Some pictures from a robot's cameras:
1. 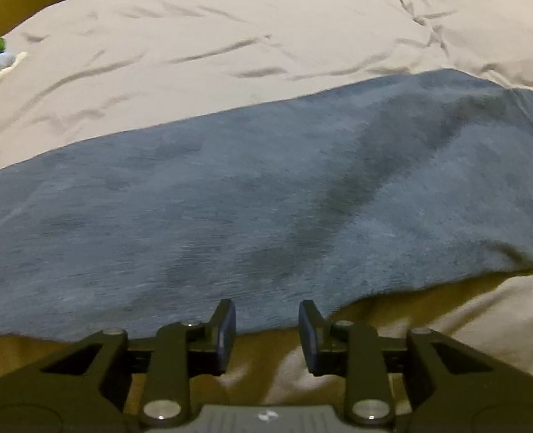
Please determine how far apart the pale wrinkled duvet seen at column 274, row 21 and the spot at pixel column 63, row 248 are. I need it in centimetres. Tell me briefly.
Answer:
Around 57.2 cm.
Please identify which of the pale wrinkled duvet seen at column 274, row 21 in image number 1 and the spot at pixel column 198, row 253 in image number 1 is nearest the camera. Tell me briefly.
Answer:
The spot at pixel column 198, row 253 in image number 1 is closest.
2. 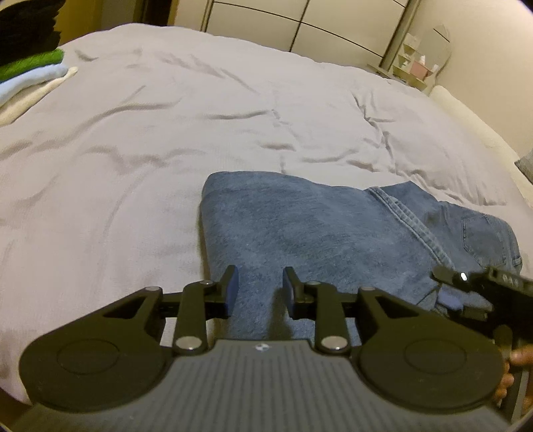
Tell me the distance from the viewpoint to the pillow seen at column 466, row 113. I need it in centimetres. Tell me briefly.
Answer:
103.2 cm.
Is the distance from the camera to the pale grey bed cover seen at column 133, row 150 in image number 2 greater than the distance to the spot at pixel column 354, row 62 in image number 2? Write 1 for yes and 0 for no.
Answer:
0
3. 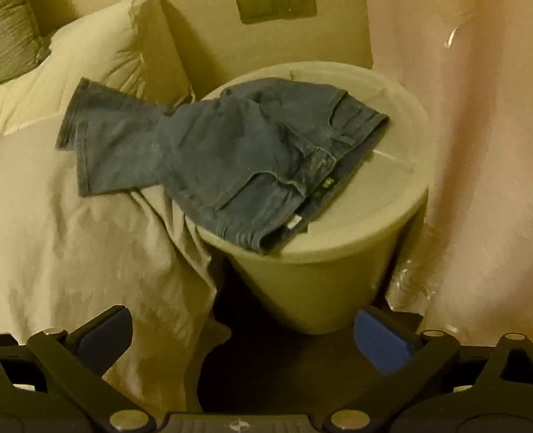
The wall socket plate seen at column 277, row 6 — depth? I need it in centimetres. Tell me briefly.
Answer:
It's 70.3 cm away.
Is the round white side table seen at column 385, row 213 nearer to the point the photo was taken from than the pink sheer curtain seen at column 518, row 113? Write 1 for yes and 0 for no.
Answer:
0
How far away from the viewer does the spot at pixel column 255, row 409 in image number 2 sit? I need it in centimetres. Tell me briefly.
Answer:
4.1 cm from the camera.
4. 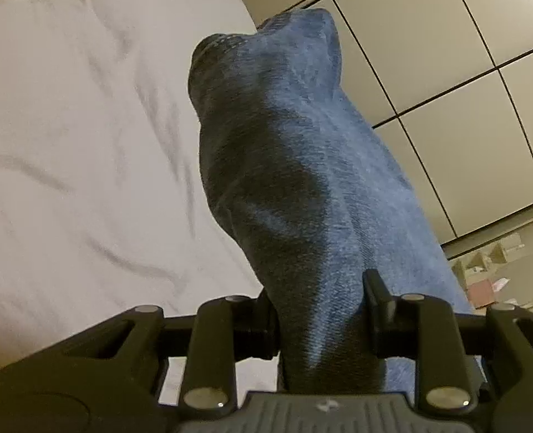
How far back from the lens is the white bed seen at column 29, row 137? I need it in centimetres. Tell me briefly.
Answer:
Estimated at 48.6 cm.
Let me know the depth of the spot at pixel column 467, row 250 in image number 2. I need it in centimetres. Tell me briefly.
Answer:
I'd say 33.1 cm.
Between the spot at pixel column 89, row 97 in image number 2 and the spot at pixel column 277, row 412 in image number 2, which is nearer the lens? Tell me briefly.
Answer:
The spot at pixel column 277, row 412 in image number 2 is nearer.
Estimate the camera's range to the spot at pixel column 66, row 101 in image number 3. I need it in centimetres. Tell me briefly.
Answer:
64.6 cm from the camera.
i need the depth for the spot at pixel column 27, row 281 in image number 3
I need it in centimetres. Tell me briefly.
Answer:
Estimated at 46.6 cm.
